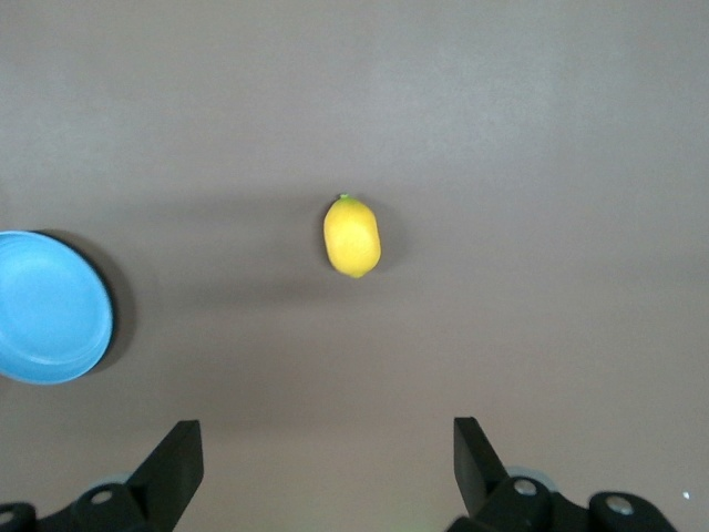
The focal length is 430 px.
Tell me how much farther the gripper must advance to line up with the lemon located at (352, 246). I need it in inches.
Roughly 11.6 inches ahead of the tips.
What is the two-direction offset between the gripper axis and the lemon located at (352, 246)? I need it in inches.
You'd move 0.4 inches right and 1.9 inches up.
